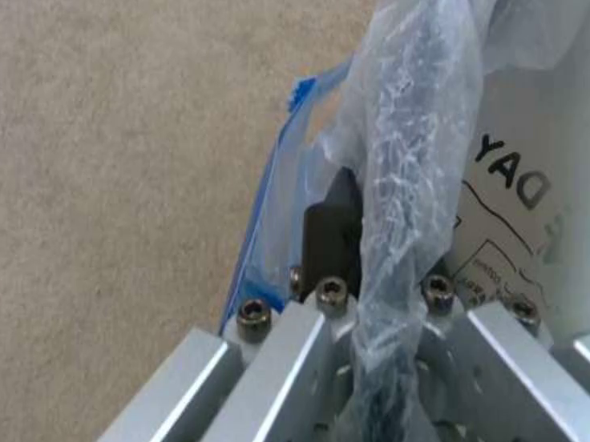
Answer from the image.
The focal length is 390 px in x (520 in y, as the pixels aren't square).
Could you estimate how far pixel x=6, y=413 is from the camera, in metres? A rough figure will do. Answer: Estimated at 0.37 m.
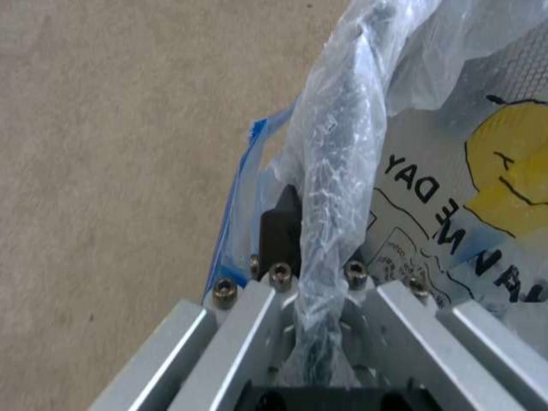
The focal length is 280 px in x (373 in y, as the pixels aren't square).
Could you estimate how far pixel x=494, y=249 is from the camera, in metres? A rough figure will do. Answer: Estimated at 0.20 m.
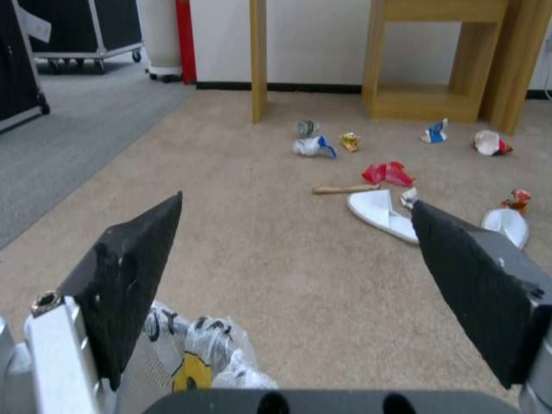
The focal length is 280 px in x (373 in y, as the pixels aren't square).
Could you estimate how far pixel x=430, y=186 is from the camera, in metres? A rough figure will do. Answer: Estimated at 1.03 m.
